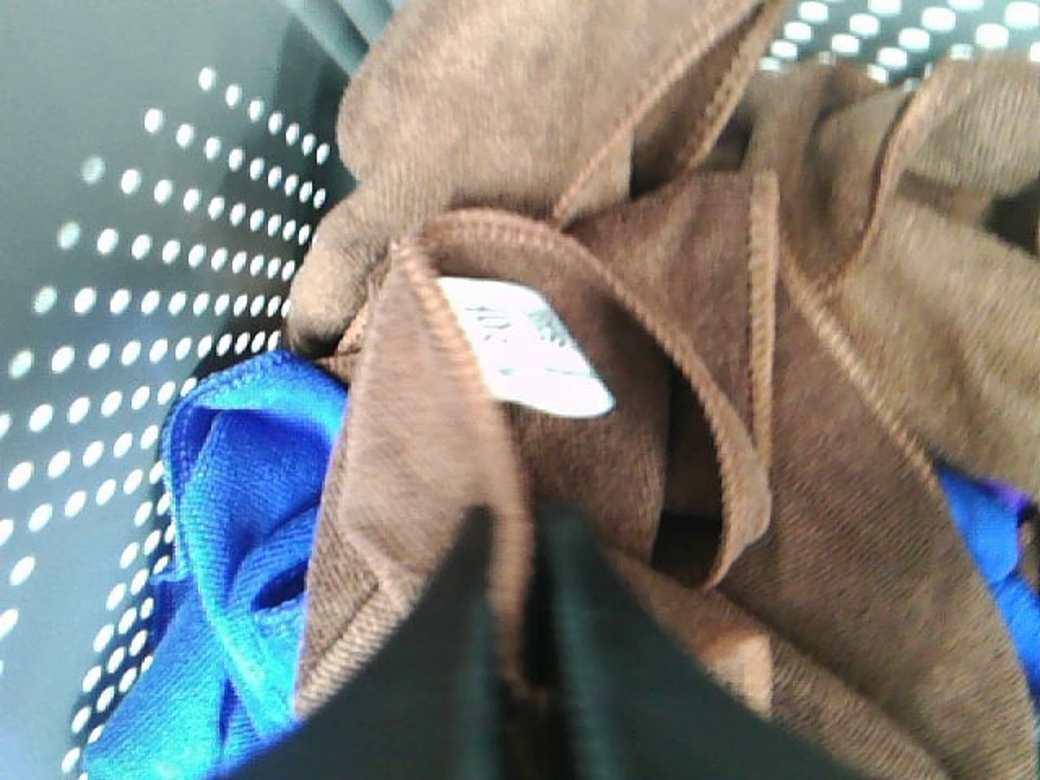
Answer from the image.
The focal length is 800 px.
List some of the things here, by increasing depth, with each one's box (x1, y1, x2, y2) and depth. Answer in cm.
- gray perforated basket: [0, 0, 1040, 780]; 13.7 cm
- blue cloth: [86, 351, 346, 780]; 17.7 cm
- brown cloth: [288, 0, 1040, 778]; 17.8 cm
- blue cloth: [939, 468, 1040, 704]; 19.5 cm

